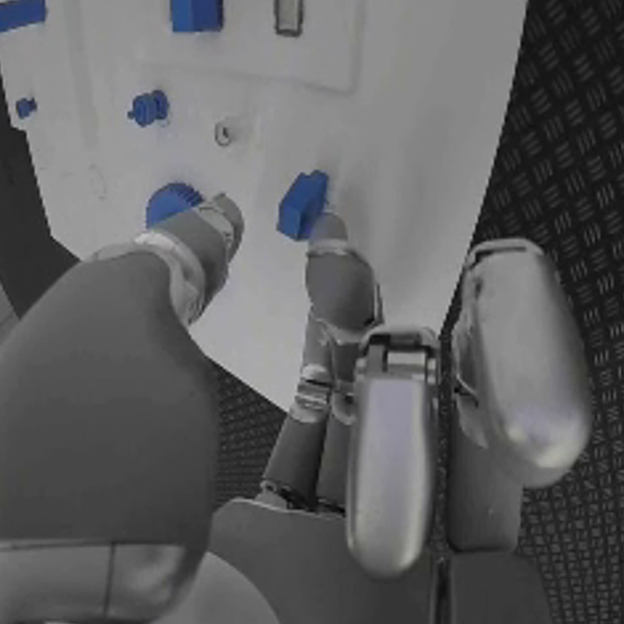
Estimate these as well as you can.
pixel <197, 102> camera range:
158 mm.
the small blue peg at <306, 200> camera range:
133 mm.
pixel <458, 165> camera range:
119 mm.
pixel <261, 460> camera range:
292 mm.
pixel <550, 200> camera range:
112 mm.
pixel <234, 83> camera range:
144 mm.
